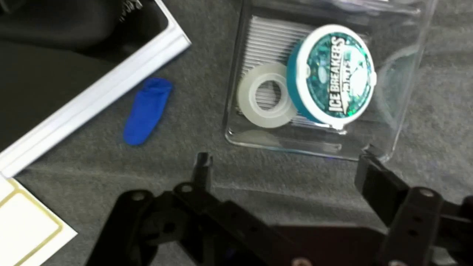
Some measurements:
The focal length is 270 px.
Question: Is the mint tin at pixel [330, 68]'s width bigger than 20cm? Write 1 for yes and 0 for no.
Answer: 0

